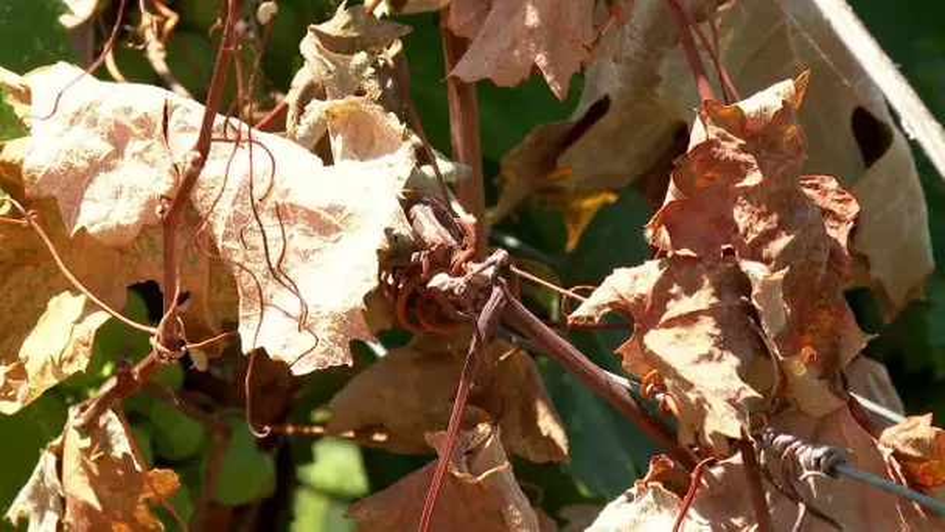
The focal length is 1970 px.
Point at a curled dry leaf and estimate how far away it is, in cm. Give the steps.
Location: (251, 232)
Edges: (27, 80), (375, 285)
Span in the image = √((375 - 27)² + (285 - 80)²) = 404 px
True span ≈ 11.1 cm
Distance = focal length · true span / span in the image = 1970 · 11.1 / 404 = 54.1 cm
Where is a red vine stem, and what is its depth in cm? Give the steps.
Location: (465, 134)
Edges: (446, 7), (481, 259)
Span in the image = √((481 - 446)² + (259 - 7)²) = 254 px
True span ≈ 7.8 cm
Distance = focal length · true span / span in the image = 1970 · 7.8 / 254 = 60.5 cm
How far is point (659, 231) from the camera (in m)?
0.542
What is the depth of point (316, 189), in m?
0.544
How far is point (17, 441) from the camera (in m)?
0.625
